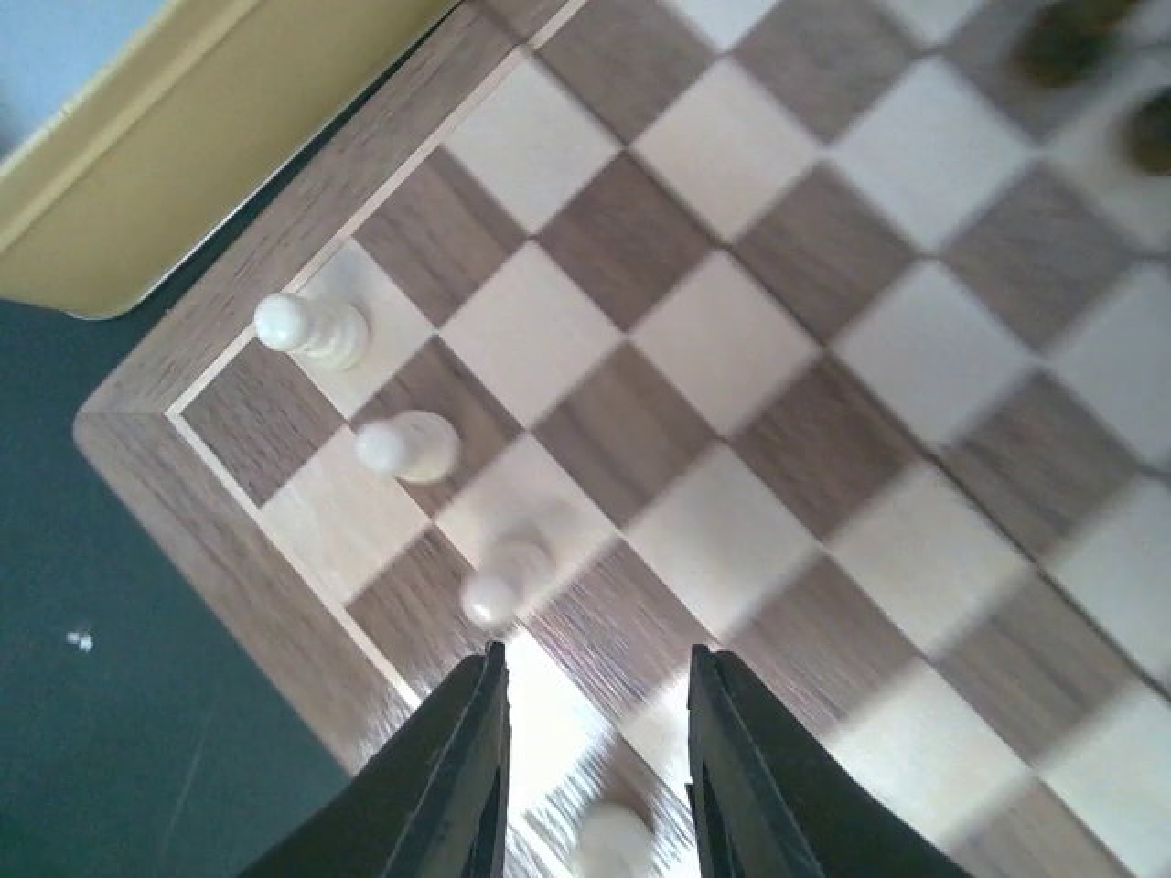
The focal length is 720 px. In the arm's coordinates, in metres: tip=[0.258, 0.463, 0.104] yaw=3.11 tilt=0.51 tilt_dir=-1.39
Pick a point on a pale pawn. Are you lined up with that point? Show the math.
Pale pawn: pixel (518, 566)
Where the gripper would land: (629, 607)
Error right in the picture: about -0.024 m
Error up in the picture: about 0.009 m
Picture right, in the arm's axes = (cos(yaw), sin(yaw)) = (cos(3.11), sin(3.11)) = (-1.000, 0.032)
Picture up, in the arm's axes = (-sin(yaw), cos(yaw)) = (-0.032, -1.000)
Move = error right * picture right + error up * picture up = -0.024 * (-1.000, 0.032) + 0.009 * (-0.032, -1.000) = (0.024, -0.010) m
New position = tip + move = (0.258, 0.463) + (0.024, -0.010) = (0.282, 0.453) m
Length of the move = sqrt(0.024^2 + (-0.010)^2) = 0.026 m
Lined up (within 0.02 m)? 0.026 >= 0.02, so no
